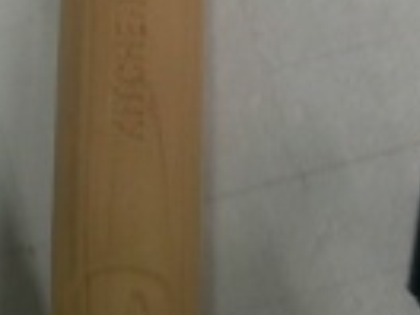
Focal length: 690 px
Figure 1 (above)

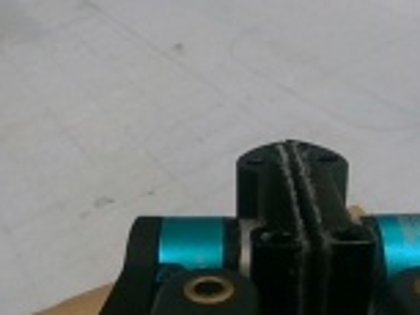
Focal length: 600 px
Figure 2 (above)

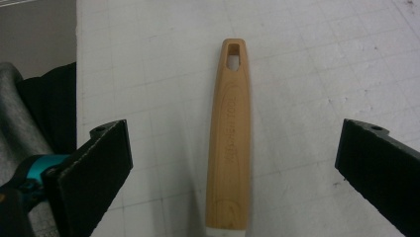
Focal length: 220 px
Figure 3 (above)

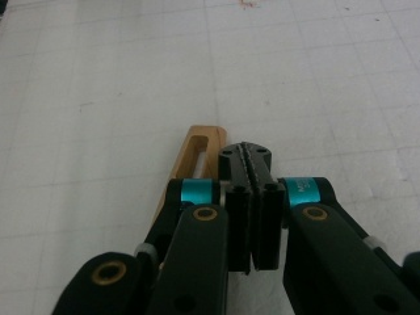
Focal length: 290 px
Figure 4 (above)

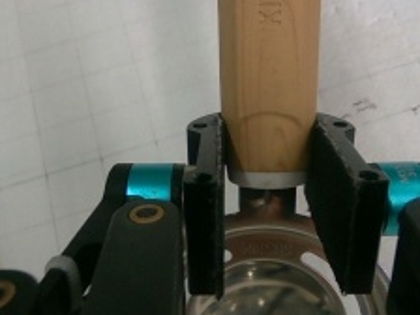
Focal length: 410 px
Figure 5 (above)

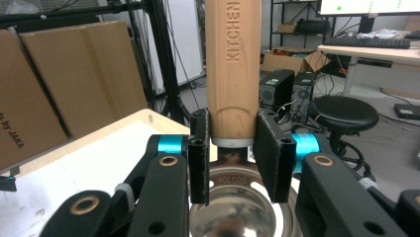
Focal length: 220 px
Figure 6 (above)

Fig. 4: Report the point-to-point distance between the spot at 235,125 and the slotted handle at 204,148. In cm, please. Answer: 2.5 cm.
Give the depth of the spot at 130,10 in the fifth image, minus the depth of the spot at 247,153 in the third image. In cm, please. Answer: 7.1 cm.
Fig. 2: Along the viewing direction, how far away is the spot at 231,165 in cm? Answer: 26.1 cm.
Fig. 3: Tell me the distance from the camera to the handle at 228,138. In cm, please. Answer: 11.6 cm.
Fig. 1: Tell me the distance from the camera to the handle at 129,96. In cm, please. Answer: 10.1 cm.
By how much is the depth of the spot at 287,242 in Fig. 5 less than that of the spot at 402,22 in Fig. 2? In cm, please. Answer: 25.3 cm.
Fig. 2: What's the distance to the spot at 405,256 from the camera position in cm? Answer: 7.4 cm.
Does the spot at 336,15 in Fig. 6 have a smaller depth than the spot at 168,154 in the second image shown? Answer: No.
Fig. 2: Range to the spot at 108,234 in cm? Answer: 23.8 cm.
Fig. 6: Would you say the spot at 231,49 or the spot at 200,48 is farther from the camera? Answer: The spot at 200,48.
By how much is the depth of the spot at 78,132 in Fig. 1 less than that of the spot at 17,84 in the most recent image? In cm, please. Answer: 142.3 cm.
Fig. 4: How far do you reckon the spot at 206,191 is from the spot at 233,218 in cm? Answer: 1.0 cm.
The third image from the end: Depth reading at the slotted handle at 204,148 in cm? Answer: 10.6 cm.
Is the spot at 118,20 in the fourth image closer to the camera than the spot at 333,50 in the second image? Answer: Yes.
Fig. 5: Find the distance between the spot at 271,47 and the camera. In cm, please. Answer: 9.5 cm.
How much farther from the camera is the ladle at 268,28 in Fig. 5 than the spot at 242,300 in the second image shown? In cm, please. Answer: 2.9 cm.
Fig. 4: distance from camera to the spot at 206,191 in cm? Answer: 7.5 cm.
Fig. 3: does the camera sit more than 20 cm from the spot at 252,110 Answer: No.
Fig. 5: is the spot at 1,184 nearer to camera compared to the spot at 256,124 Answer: No.
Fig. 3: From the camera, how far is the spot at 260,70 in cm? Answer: 15.1 cm.
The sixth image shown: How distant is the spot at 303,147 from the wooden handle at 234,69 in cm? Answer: 4.3 cm.
